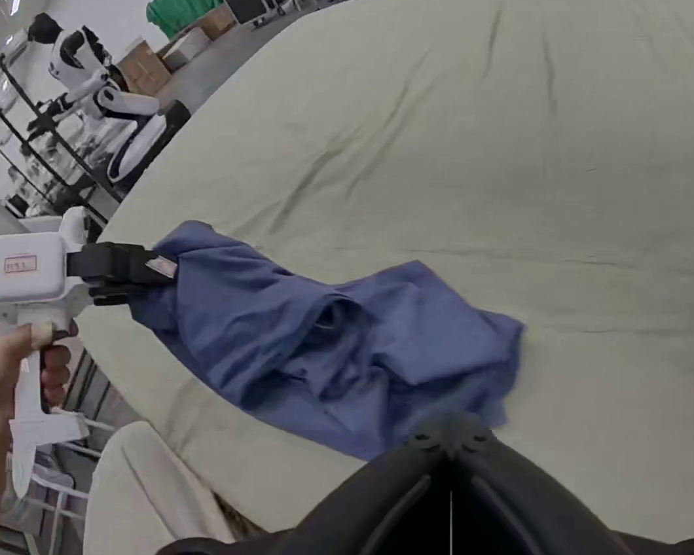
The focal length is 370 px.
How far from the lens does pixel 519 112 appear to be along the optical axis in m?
0.436

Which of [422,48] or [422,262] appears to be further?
[422,48]

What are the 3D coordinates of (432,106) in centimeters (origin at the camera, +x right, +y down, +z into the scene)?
(12.3, -26.8, 53.2)

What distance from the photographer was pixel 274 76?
0.995 meters

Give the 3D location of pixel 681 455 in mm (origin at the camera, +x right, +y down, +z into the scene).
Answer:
(233, 139, 174)

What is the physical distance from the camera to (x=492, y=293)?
0.328 metres

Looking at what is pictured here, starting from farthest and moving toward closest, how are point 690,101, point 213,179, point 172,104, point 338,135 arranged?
1. point 172,104
2. point 213,179
3. point 338,135
4. point 690,101

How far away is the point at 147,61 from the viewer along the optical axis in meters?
5.464

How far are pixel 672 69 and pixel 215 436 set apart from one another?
2.629 feet

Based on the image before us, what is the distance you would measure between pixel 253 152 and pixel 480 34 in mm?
519

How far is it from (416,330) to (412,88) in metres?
0.465

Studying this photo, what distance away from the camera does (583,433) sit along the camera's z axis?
0.227 m

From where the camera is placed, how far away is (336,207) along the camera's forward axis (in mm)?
505

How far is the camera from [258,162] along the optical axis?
692mm

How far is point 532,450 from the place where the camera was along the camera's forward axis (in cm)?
24.2

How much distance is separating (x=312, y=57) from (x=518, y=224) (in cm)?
86.2

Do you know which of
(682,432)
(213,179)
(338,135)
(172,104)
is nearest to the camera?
(682,432)

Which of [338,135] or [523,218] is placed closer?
[523,218]

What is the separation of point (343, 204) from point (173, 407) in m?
0.361

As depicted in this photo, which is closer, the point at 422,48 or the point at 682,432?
the point at 682,432

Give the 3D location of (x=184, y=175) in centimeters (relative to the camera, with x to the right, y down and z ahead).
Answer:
(-41.5, -24.3, 87.3)

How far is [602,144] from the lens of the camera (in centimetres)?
34.4

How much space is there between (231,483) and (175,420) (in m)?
0.136
